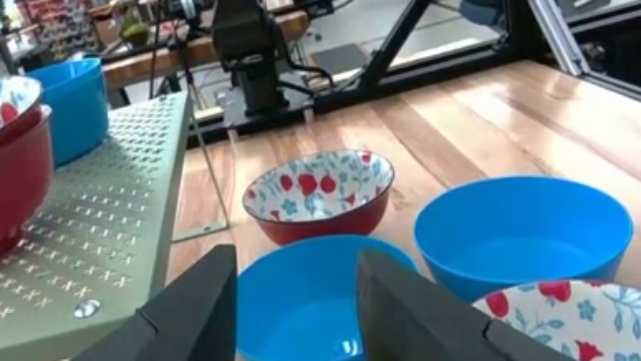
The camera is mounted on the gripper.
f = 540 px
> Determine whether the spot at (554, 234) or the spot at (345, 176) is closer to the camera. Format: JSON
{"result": "spot at (554, 234)"}
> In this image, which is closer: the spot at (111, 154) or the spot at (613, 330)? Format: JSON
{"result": "spot at (613, 330)"}
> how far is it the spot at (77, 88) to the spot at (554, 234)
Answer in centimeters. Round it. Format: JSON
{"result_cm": 34}
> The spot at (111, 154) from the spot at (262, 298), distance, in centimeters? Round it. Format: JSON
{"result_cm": 15}
